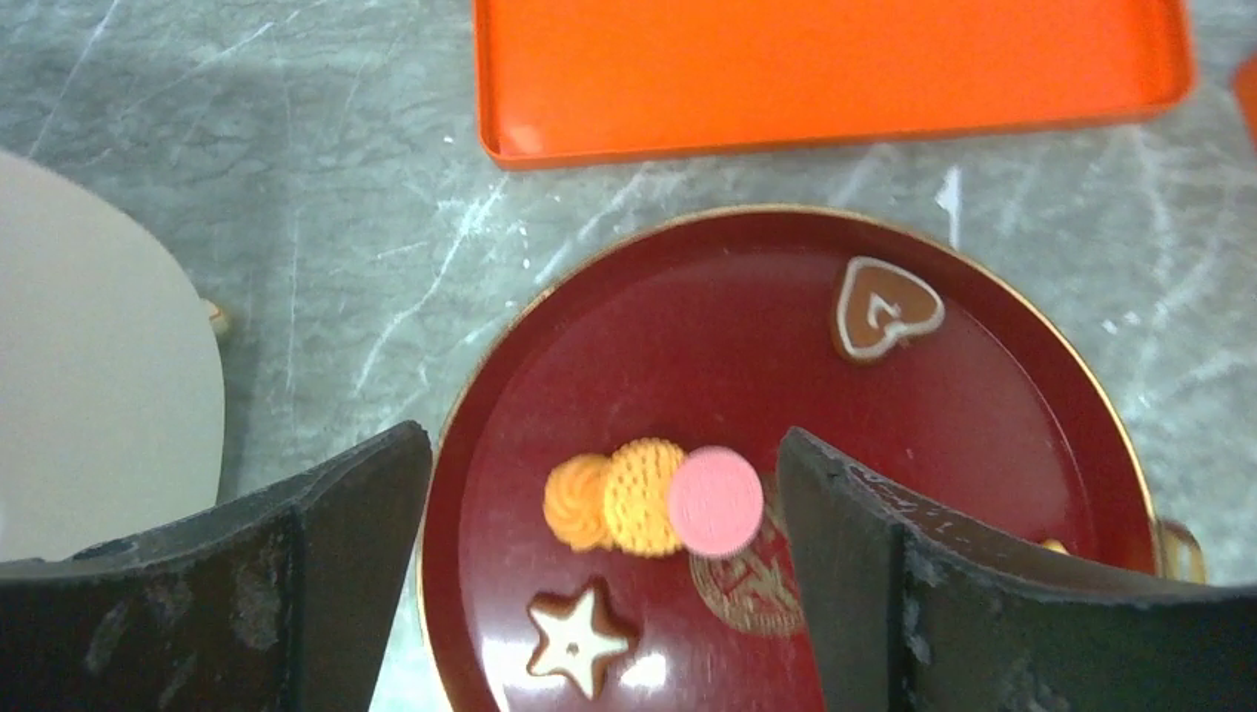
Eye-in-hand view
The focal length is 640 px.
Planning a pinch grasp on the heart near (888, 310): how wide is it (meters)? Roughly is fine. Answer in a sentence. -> The true width of the heart near (888, 310) is 0.04 meters.
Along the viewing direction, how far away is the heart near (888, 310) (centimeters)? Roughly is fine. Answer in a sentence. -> Seen from the camera, the heart near (888, 310) lies at a depth of 28 centimeters.
